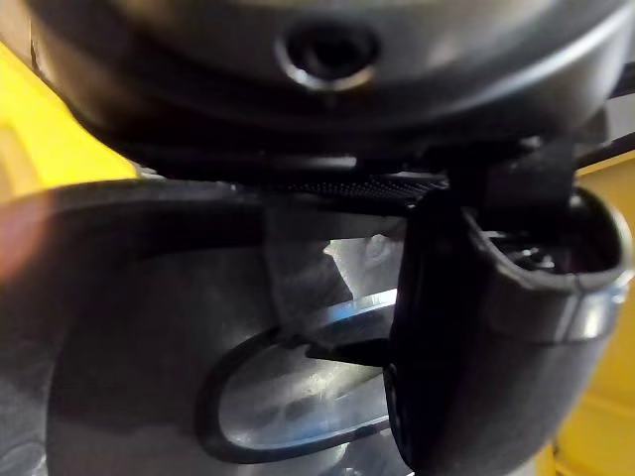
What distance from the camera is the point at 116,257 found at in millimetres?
65

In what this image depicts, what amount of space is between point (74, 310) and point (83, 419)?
37 millimetres

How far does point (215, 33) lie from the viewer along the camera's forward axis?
38mm

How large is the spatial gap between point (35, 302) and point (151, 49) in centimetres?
5.8

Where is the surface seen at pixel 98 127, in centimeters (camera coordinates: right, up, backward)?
(-4.3, 2.4, -5.4)

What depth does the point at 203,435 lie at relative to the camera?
0.328 feet

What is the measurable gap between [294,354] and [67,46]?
0.287 feet

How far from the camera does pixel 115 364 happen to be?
0.079 metres

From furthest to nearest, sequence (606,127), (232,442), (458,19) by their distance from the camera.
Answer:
(232,442) > (606,127) > (458,19)

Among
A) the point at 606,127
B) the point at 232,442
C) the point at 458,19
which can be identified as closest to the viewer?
the point at 458,19

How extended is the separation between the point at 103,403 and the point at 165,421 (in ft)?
0.064

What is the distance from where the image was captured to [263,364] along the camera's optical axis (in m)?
0.096

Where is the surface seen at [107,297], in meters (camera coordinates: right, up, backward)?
(-0.053, -0.010, -0.070)

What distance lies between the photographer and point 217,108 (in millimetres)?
45

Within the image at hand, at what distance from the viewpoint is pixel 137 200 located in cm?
6.1

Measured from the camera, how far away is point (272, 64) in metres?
0.041

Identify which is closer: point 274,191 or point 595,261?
point 595,261

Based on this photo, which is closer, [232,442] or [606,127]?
[606,127]

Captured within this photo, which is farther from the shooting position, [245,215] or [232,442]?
[232,442]

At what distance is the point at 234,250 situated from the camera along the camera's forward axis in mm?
79

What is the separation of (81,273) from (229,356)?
0.046 metres

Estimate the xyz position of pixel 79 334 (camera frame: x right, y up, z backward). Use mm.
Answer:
(-59, -19, -70)
